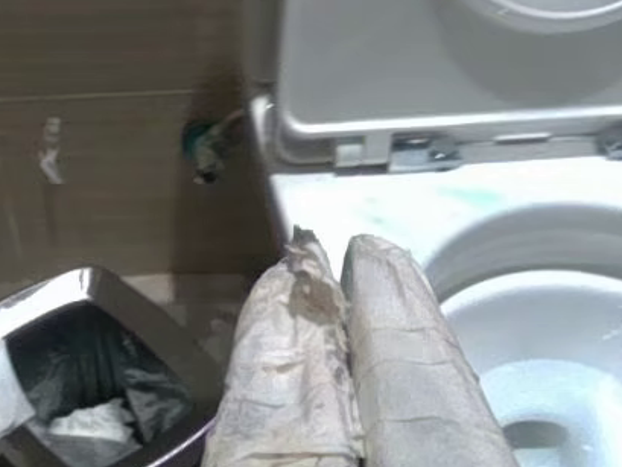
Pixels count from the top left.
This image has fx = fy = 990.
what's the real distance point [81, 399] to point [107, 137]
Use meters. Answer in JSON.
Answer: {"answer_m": 0.36}
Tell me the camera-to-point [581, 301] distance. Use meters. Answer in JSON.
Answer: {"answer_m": 0.78}
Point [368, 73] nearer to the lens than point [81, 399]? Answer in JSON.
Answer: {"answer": true}
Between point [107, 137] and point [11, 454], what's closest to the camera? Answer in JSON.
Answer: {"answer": "point [11, 454]"}
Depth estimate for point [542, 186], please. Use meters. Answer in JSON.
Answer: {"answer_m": 0.74}
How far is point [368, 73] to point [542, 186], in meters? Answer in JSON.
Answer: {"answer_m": 0.15}
